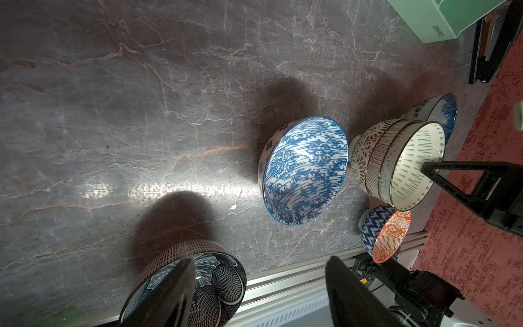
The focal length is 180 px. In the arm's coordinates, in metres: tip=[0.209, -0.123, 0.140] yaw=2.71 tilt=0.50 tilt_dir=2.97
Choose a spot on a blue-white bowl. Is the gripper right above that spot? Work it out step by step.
Blue-white bowl: at (306, 169)
Spot straight below the gripper: (204, 173)
Error right in the picture ≈ 0.130 m
Error up in the picture ≈ -0.015 m, after correcting for the viewing angle (in raw pixels, the point is above the landing spot)
Picture right, in the arm's axes = (cos(yaw), sin(yaw)) = (cos(2.71), sin(2.71)) = (-0.908, 0.418)
Picture up, in the arm's axes = (-sin(yaw), cos(yaw)) = (-0.418, -0.908)
Move = error right × picture right + error up × picture up = 0.130 × (-0.908, 0.418) + (-0.015) × (-0.418, -0.908) = (-0.112, 0.068) m
Goal = tip + move = (0.209, -0.123) + (-0.112, 0.068) = (0.097, -0.055) m
Length of the move = √((-0.112)² + 0.068²) = 0.131 m
Lined up (within 0.02 m)? 0.131 ≥ 0.02, so no
